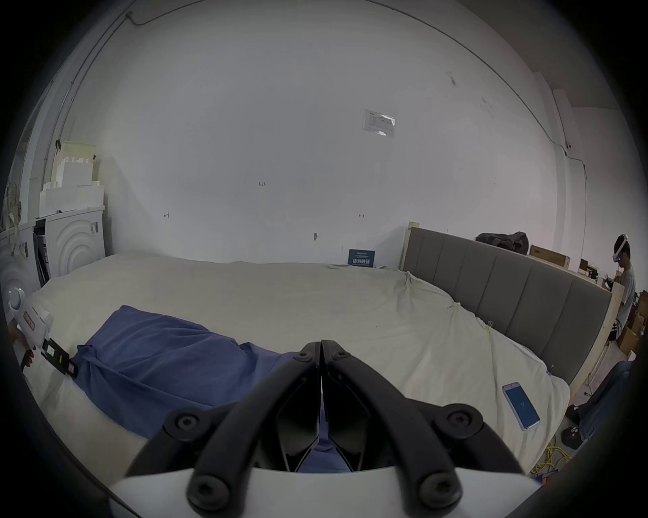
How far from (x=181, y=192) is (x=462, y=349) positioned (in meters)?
1.522

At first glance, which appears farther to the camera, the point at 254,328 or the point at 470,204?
the point at 470,204

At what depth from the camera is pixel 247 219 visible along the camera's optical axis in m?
1.038

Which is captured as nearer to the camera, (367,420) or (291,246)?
(367,420)

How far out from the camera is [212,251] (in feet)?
3.422

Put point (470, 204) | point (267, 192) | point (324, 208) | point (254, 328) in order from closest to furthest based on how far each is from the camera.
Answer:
point (254, 328) < point (267, 192) < point (324, 208) < point (470, 204)

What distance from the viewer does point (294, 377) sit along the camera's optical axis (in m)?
0.068

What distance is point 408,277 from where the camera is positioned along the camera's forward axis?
0.966 metres

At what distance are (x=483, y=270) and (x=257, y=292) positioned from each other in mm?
869

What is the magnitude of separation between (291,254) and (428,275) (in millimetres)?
781

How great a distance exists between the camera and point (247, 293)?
2.214 feet

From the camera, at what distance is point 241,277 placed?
2.674 ft

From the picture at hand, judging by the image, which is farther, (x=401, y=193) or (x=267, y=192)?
(x=401, y=193)

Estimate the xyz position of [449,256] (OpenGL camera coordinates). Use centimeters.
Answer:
(57.8, 1.4, -77.0)

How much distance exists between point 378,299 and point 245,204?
0.869 metres

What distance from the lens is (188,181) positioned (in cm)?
91.2

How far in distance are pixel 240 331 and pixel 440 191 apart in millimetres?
1477

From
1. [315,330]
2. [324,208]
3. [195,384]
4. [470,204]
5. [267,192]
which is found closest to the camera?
[195,384]

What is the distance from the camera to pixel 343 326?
1.781ft

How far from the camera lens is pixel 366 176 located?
108.7 cm

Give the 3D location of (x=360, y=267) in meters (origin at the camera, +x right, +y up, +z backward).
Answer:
(0.218, -0.046, -1.135)

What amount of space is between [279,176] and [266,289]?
0.650 meters

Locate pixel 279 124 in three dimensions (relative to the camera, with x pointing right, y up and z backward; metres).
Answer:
(-0.258, 0.785, -0.923)
